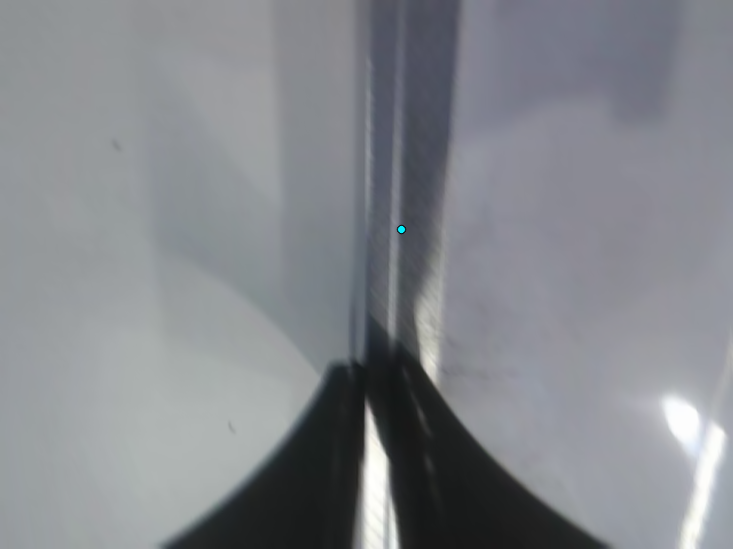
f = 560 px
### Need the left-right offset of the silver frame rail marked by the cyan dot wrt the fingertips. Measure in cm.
Roughly 0.4 cm to the right for the silver frame rail marked by the cyan dot.

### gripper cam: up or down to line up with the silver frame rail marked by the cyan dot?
Up in the wrist-cam view.

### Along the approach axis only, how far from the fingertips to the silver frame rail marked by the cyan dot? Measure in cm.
Something like 0.9 cm.

